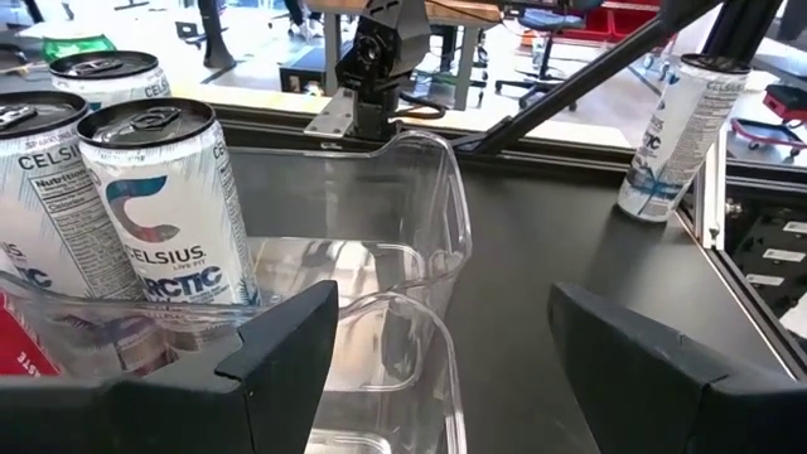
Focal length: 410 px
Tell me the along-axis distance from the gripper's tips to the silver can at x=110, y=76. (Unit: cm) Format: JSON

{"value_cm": 14.5}

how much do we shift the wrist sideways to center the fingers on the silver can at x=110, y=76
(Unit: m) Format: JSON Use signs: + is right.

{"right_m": -0.177}

